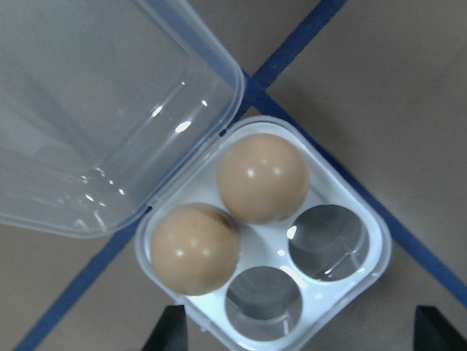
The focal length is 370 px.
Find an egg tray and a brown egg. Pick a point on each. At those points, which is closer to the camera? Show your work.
Egg tray: at (280, 295), depth ≈ 20.4 cm
Brown egg: at (195, 243), depth ≈ 16.2 cm
Depths: 16.2 < 20.4
Answer: brown egg
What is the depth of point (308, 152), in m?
0.182
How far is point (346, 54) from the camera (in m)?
0.204
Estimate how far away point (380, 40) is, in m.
0.203
